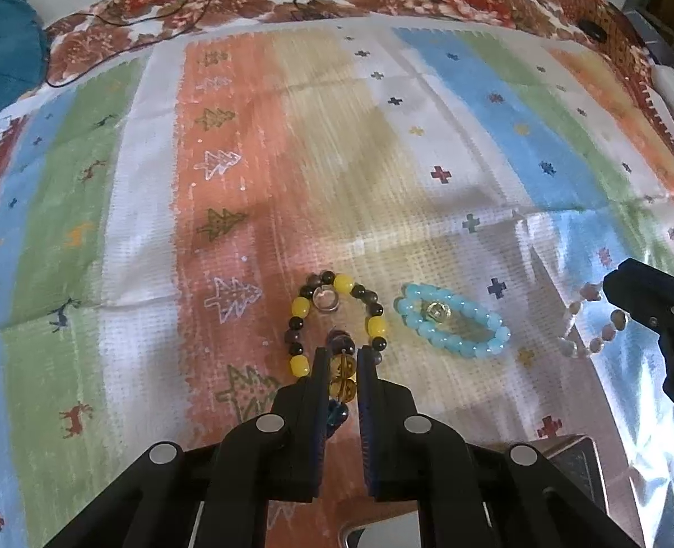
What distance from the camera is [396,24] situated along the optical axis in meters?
0.453

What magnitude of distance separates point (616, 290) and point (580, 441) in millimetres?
81

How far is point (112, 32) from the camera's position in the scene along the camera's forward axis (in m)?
0.423

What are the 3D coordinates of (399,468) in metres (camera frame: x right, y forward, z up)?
(0.014, 0.066, -0.043)

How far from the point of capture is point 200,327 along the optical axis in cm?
21.9

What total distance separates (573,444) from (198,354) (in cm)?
23.0

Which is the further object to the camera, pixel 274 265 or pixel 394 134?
pixel 394 134

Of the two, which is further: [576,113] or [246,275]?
[576,113]

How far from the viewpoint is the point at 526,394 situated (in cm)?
20.6

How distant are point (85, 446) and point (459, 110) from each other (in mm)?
464

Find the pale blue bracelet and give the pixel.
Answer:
(454, 320)

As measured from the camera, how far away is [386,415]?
8.2 centimetres

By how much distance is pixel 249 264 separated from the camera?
0.798 feet

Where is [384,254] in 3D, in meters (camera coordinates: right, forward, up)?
(0.034, 0.250, 0.014)

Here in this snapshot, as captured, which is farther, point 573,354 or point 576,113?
point 576,113

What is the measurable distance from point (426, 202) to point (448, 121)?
0.404ft

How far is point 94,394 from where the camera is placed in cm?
18.7

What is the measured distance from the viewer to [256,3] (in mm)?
458
